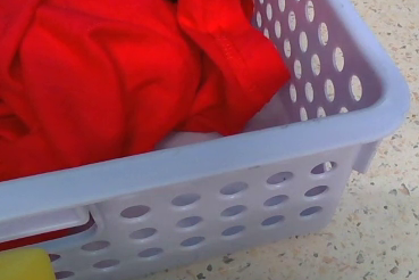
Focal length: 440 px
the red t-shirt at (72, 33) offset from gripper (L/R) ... left 7.6 cm
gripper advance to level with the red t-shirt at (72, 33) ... 9.5 cm
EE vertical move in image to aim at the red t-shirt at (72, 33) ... up
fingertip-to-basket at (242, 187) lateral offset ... left 0.9 cm
